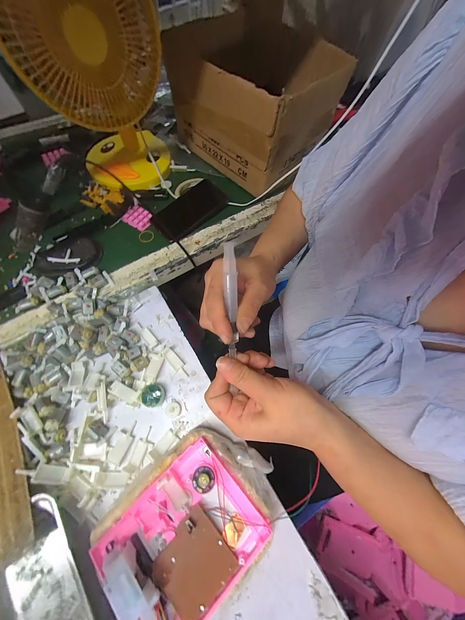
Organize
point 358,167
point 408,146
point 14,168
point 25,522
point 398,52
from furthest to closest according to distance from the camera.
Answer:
1. point 14,168
2. point 398,52
3. point 25,522
4. point 358,167
5. point 408,146

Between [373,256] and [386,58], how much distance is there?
45.2 centimetres

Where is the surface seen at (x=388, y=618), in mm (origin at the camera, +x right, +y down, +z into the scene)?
(474, 935, 637)

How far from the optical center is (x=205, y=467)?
272 millimetres

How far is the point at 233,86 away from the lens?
0.343 metres

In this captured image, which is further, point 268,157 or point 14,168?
point 14,168

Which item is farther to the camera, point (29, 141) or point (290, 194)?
point (29, 141)

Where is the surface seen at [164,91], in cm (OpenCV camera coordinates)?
(-18.5, -59.4, 56.9)

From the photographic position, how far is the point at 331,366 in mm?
234

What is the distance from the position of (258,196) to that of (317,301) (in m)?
0.356

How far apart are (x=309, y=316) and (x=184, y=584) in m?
0.324

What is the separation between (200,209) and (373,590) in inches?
46.62

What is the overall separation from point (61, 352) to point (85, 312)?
0.070m

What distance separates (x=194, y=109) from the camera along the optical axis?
0.441 m

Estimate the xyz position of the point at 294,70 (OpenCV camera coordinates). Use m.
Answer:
(0.199, -0.776, 0.681)

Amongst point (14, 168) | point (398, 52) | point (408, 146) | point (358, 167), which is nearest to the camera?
point (408, 146)

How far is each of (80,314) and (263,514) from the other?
396mm

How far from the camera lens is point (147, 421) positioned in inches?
12.62

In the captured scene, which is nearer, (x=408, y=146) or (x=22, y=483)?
(x=408, y=146)

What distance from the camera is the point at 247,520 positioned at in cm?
25.4

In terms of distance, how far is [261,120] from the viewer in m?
0.357

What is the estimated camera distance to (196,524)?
0.809ft

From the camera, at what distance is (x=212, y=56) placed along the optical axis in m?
0.516
